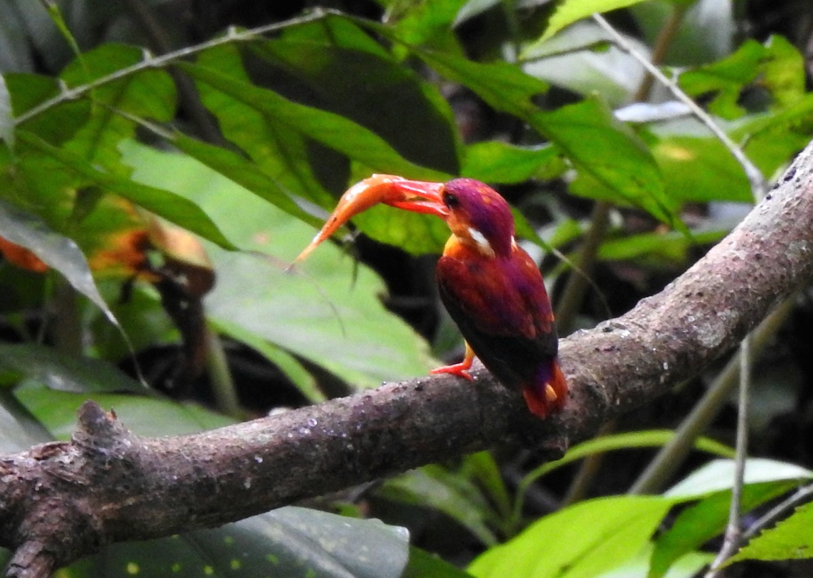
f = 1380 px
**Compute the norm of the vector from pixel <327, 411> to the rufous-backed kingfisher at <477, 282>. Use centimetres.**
Roughly 8.2 cm

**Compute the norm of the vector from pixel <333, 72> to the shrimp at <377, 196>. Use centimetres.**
Roughly 15.5 cm

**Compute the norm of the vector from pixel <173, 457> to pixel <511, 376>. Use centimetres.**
Roughly 12.6 cm

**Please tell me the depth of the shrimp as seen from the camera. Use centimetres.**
Roughly 54.4 cm

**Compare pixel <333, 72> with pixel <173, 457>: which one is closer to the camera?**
Pixel <173, 457>

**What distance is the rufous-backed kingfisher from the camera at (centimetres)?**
Roughly 52.2 cm

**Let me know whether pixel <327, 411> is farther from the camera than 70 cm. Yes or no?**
No

